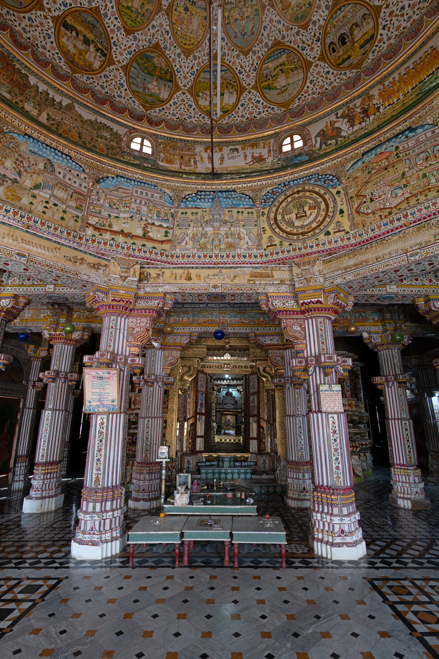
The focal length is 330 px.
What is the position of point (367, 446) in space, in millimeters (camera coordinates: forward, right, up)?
(15836, 7166, -5659)

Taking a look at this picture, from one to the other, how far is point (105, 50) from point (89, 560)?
34.8 feet

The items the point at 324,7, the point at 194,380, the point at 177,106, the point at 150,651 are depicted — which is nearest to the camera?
the point at 150,651

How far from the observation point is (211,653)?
12.7ft

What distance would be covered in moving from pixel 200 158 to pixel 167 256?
2.88 metres

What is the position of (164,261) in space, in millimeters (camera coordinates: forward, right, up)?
(7746, -1306, 1615)

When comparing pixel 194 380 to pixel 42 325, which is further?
pixel 194 380

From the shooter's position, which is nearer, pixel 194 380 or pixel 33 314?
pixel 33 314

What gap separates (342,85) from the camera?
7.30m

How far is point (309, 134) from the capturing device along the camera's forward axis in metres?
7.79

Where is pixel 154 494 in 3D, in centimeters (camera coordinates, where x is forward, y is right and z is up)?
(1012, -203, -513)

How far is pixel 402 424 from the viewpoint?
10.5 m

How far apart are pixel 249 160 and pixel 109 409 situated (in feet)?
22.6

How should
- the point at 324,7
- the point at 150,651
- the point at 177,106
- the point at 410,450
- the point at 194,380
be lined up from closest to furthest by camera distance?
the point at 150,651 < the point at 324,7 < the point at 177,106 < the point at 410,450 < the point at 194,380

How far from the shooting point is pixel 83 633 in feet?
13.8

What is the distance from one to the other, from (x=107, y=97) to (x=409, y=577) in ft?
37.7

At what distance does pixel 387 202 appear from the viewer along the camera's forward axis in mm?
6645

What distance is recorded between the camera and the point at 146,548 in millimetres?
6977

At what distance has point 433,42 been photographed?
19.4 ft

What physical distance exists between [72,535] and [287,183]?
32.3 feet

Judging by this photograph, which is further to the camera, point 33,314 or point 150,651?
point 33,314

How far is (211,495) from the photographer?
8234 mm

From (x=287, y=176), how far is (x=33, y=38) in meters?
5.85
